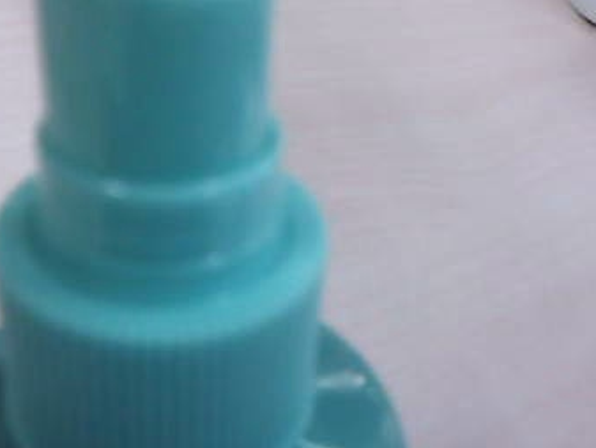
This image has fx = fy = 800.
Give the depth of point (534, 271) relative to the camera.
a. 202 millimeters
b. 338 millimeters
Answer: a. 202 millimeters
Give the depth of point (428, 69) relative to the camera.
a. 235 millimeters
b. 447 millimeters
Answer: a. 235 millimeters
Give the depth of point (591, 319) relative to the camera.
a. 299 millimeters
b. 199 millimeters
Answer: b. 199 millimeters
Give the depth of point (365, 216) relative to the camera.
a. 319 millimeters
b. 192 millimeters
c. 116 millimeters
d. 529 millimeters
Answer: b. 192 millimeters
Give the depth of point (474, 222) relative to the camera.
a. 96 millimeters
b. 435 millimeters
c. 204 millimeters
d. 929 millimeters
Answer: c. 204 millimeters
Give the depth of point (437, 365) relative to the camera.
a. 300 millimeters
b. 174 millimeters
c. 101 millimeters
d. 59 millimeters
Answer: b. 174 millimeters
